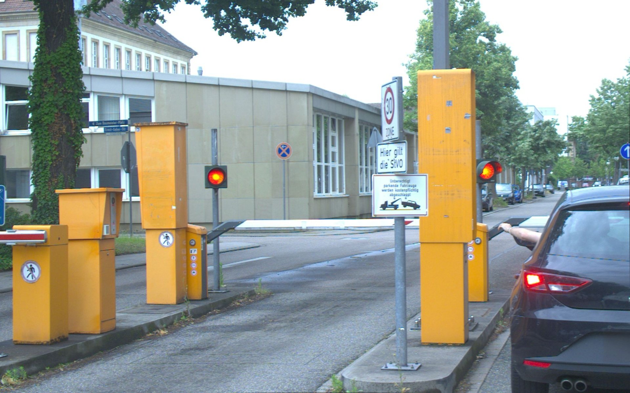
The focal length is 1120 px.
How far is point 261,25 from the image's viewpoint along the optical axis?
1069 inches

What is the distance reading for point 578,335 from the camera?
653 cm

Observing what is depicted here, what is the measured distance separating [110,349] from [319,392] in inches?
112

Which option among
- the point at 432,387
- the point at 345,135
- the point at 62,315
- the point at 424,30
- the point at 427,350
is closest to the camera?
the point at 432,387

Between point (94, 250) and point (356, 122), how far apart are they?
3659 centimetres

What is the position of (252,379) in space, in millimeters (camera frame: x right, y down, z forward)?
(-463, 1416, 8580)

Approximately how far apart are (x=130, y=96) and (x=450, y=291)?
32.9m

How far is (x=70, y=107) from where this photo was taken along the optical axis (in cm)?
2137

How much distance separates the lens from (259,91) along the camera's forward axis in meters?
39.4

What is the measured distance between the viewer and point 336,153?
43999 mm

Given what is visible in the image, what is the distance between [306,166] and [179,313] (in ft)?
88.6

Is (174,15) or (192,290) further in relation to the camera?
(174,15)

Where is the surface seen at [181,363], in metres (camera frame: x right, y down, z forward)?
(-1.11, 1.44, 9.51)

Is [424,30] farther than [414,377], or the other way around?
[424,30]

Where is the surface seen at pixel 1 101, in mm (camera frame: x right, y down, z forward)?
(-12701, -3680, 45838)

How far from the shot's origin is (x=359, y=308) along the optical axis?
13.2 metres

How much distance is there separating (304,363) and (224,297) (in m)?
4.61

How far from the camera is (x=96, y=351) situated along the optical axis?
976cm

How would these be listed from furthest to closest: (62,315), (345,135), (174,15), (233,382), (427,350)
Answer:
(345,135) > (174,15) > (62,315) > (427,350) > (233,382)

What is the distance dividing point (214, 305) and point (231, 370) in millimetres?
3797

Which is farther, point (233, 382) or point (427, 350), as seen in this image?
point (427, 350)

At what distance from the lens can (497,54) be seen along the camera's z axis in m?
51.5

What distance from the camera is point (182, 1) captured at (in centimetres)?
2970
